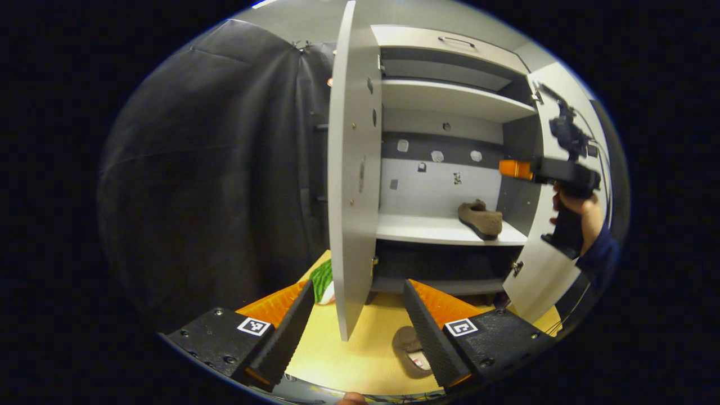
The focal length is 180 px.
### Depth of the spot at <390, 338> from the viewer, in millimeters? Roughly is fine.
The distance between the camera and the spot at <390, 338> comes out to 343 mm.

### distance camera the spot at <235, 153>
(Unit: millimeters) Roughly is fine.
The scene depth at the spot at <235, 153> is 436 mm.

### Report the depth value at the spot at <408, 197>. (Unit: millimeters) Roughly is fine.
The spot at <408, 197> lies at roughly 610 mm from the camera.

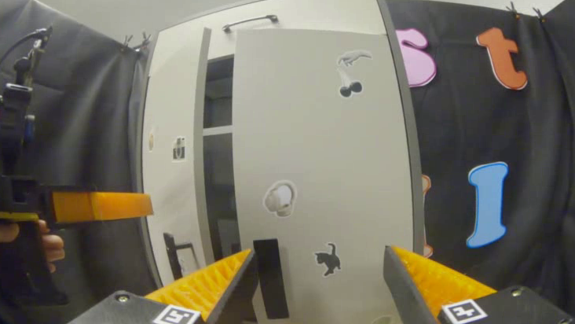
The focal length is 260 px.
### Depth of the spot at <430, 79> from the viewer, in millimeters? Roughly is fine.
The distance between the camera and the spot at <430, 79> comes out to 669 mm.

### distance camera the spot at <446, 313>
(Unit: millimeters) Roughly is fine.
The scene depth at the spot at <446, 313> is 62 mm.

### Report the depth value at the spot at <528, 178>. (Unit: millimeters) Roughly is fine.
The spot at <528, 178> lies at roughly 559 mm from the camera.

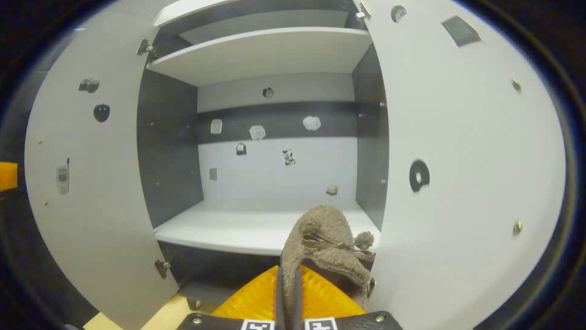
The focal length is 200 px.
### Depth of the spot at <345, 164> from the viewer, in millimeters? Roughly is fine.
The distance between the camera and the spot at <345, 164> comes out to 548 mm.

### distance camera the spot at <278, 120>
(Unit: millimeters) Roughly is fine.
The scene depth at the spot at <278, 120> is 547 mm.

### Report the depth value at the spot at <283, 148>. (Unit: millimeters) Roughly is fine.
The spot at <283, 148> lies at roughly 555 mm from the camera.

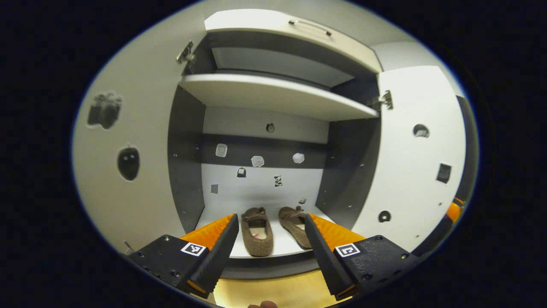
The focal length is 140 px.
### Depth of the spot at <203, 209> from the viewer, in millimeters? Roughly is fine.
The distance between the camera and the spot at <203, 209> comes out to 426 mm.

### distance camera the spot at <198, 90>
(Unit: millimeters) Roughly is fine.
The scene depth at the spot at <198, 90> is 237 mm.

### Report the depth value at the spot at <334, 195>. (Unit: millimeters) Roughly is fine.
The spot at <334, 195> lies at roughly 452 mm from the camera.

